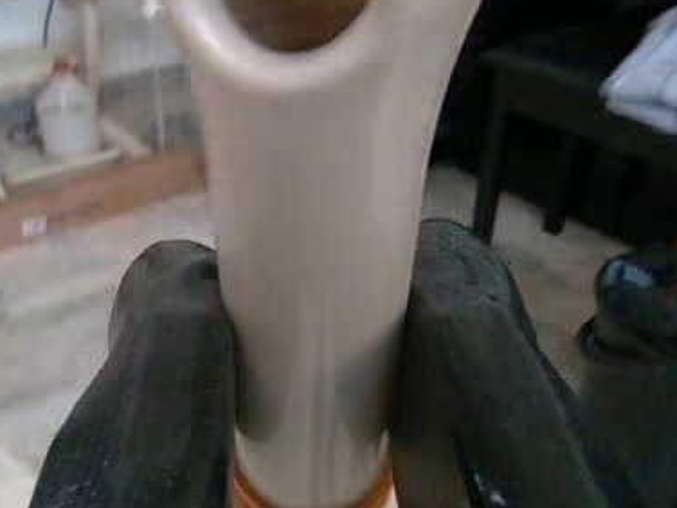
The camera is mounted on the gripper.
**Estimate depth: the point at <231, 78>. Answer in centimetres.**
6.1

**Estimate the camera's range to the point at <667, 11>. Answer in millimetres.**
1072

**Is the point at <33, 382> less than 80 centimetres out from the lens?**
No

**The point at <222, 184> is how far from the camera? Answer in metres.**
0.070

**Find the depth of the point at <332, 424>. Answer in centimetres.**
8.7

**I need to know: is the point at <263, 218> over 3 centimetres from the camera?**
Yes

